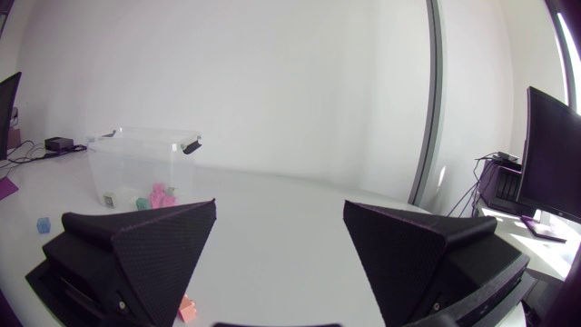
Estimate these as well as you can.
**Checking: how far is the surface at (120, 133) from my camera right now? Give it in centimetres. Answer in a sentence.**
The surface at (120, 133) lies at roughly 45.9cm from the camera.

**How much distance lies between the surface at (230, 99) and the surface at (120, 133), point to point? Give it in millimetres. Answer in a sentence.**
The distance from the surface at (230, 99) to the surface at (120, 133) is 427mm.

